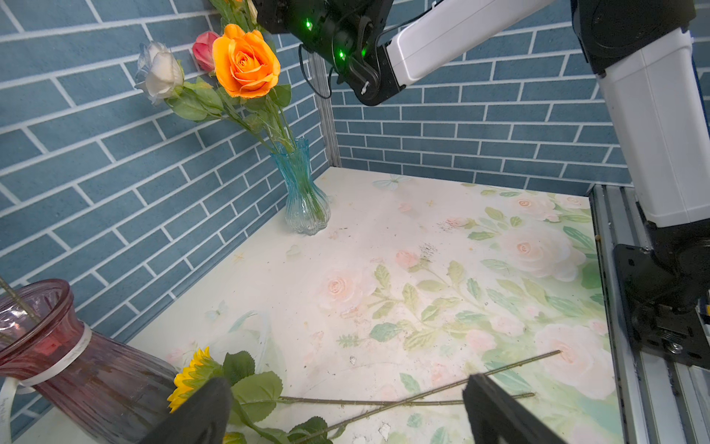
Gripper yanks the broad leaf at (237,367) sideways, camera view: which way does it go, left or right?
[A] left [B] right
=> [B]
Would a person facing the camera need to reach to their right to get the sunflower at (203,369)?
[A] yes [B] no
=> [A]
